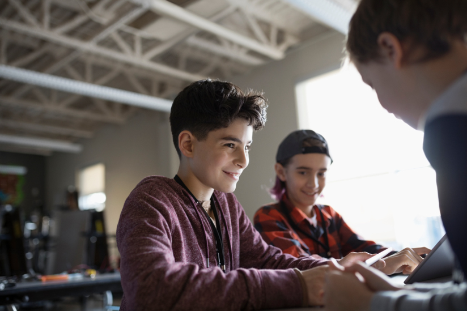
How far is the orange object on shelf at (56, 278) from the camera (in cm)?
246.3
